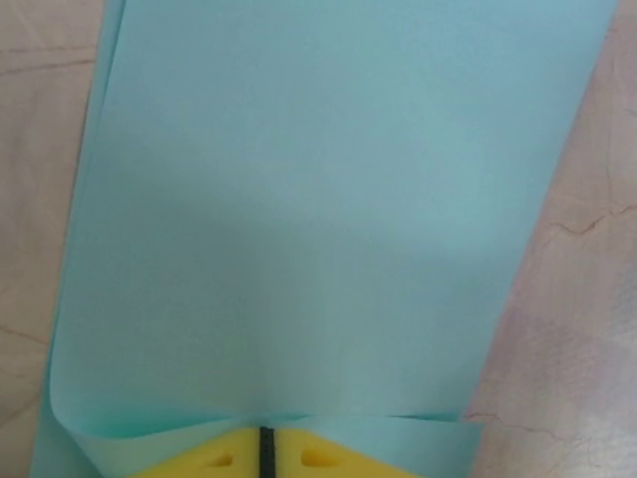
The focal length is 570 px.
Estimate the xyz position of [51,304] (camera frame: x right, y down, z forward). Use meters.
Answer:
(-0.031, 0.008, 0.064)

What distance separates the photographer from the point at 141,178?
67mm

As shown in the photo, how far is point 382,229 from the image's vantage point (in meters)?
0.100

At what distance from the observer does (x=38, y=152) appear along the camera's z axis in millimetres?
58

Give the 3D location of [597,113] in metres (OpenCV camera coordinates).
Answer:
(0.067, -0.030, 0.144)

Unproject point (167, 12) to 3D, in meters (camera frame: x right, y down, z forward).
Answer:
(-0.018, -0.026, 0.064)

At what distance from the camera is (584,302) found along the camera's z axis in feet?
0.557

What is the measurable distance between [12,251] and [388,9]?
64mm

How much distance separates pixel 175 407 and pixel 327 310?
0.030 m

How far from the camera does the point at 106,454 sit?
0.241ft

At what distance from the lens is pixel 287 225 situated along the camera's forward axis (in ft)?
0.281

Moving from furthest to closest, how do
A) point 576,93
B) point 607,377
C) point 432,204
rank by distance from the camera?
point 607,377, point 576,93, point 432,204

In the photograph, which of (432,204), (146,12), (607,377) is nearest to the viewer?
(146,12)

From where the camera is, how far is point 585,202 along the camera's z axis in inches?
6.03

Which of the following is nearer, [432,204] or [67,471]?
[67,471]

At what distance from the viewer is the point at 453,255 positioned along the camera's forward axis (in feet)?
0.383

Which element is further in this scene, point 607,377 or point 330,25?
point 607,377

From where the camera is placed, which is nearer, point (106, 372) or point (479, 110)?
point (106, 372)

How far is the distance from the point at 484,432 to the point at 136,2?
0.432 ft

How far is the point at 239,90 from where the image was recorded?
0.074 m

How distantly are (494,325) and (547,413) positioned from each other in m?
0.058

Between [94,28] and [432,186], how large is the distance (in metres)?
0.066
